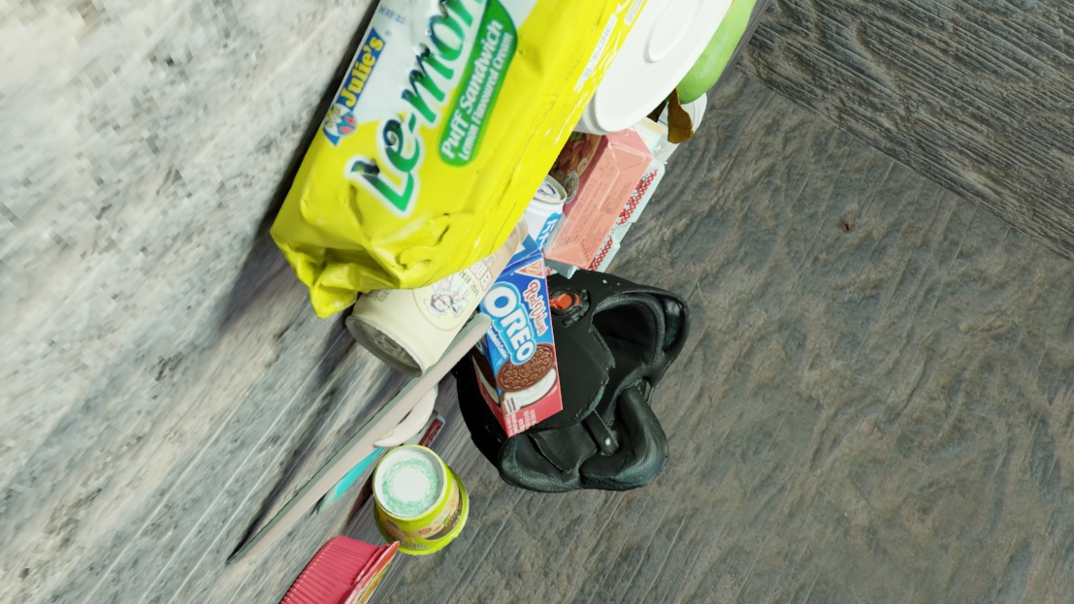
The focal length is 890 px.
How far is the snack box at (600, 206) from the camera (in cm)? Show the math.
Edges: (635, 129), (549, 266)
Physical size ≈ 15.6 cm
Apparent size = √((635 − 549)² + (266 − 129)²) = 162 px
Depth = focal length × physical size / apparent size = 890 × 15.6 / 162 = 85.7 cm
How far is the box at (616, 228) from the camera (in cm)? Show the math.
Edges: (556, 272), (665, 168)
Physical size ≈ 17.2 cm
Apparent size = √((665 − 556)² + (272 − 168)²) = 151 px
Depth = focal length × physical size / apparent size = 890 × 17.2 / 151 = 101.4 cm
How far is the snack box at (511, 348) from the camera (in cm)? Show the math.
Edges: (524, 241), (545, 420)
Physical size ≈ 13.8 cm
Apparent size = √((545 − 524)² + (420 − 241)²) = 180 px
Depth = focal length × physical size / apparent size = 890 × 13.8 / 180 = 68.2 cm
